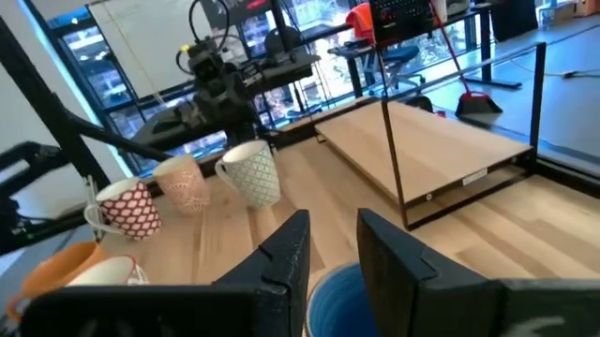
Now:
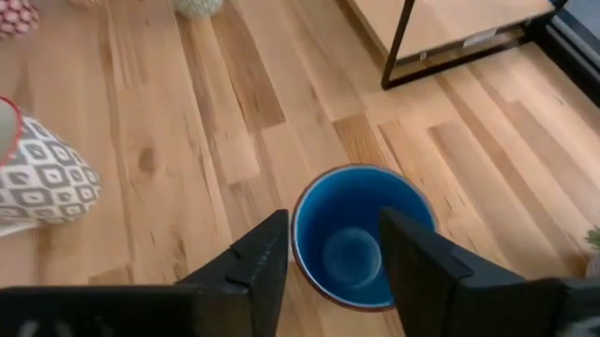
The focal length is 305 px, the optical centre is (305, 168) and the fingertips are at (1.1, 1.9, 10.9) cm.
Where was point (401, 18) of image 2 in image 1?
[393, 166]
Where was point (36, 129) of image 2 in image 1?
[140, 275]
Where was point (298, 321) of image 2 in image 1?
out of view
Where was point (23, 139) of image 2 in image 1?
[132, 278]
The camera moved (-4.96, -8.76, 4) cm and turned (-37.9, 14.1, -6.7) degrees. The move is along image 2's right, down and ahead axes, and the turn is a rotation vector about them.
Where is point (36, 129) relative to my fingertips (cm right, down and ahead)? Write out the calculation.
Match in image 1: (140, 275)
Lens distortion: small
Corrected for the turn = (140, 275) rotated by (37.9, -14.1, 6.7) degrees = (19, 35)
Disparity in y = 35 − 129 = -94 px
Pixels from centre = 35 − 168 = -133 px
Depth = (focal length × move down − pixels from centre × move ahead) ÷ disparity = (305 × (-8.76) − (-133) × 4) ÷ (-94) = (-2671.8 − (-532)) ÷ (-94) = -2139.8 ÷ (-94) = 22.8 cm
Right of the camera ≈ -20.5 cm
Down from the camera ≈ -3.0 cm
From the fingertips = (right, down, depth) − fingertips = (-20.5, -3.0, 22.8) − (1.1, 1.9, 10.9) = (-21.6, -4.9, 11.9) cm
Between the fingers? no
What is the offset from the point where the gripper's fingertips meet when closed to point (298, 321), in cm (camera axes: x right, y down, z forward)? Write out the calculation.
Match in image 1: out of view, so can't triangulate
Estimated depth ≈ 25.0 cm
Right of the camera = (x − centre x) × depth ÷ focal length = (298 − 305) × 25.0 ÷ 305 = -0.6 cm
Down from the camera = (y − centre y) × depth ÷ focal length = (321 − 168) × 25.0 ÷ 305 = 12.5 cm
From the fingertips = (right, down, depth) − fingertips = (-0.6, 12.5, 25.0) − (1.1, 1.9, 10.9) = (-1.7, 10.6, 14.1) cm
Between the fingers? no
